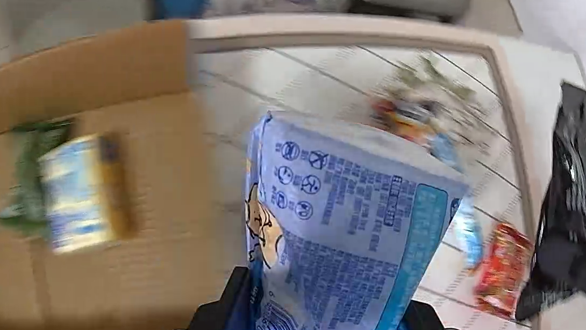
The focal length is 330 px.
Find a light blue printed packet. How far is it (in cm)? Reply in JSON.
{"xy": [336, 252], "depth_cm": 8.7}
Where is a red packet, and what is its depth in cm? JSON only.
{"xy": [500, 274], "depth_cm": 35.0}
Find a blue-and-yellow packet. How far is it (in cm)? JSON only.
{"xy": [85, 193], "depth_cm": 22.8}
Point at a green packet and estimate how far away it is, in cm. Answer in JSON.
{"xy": [31, 166], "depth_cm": 21.6}
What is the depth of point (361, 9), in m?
0.821
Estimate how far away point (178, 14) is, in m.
0.718
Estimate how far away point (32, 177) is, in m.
0.215
